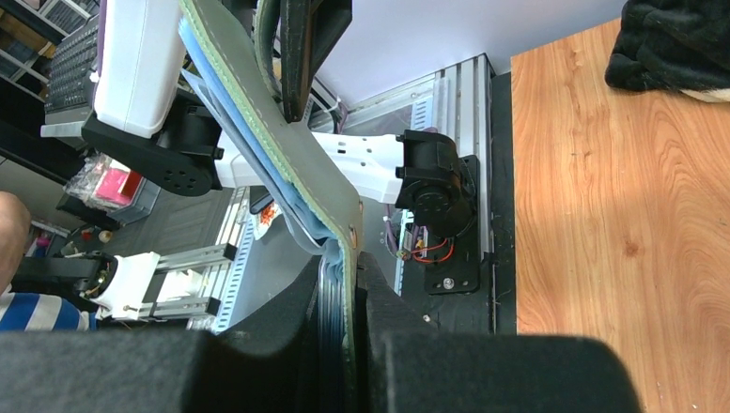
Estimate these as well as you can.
I need the actual distance from the spot at (x=592, y=373) to the spot at (x=667, y=219), not the on-screen one.

about 46.3 centimeters

Please report the distance between the lens and the spot at (x=460, y=132).

about 61.7 centimeters

Which is further off, the spot at (x=667, y=219) or the spot at (x=592, y=373)?

the spot at (x=667, y=219)

Find the distance between the spot at (x=26, y=283) and the camera.

about 90.2 centimeters

I'd like the distance from the camera to the spot at (x=211, y=216).

about 260.4 centimeters

The spot at (x=588, y=33) or the spot at (x=723, y=260): which one is farther away from the camera?

the spot at (x=588, y=33)

Not the pixel distance, the real one: how far is the spot at (x=211, y=216) from the spot at (x=588, y=33)?

about 243.8 centimeters

Estimate the distance that separates the spot at (x=26, y=283) and the spot at (x=460, y=132).

about 99.9 centimeters

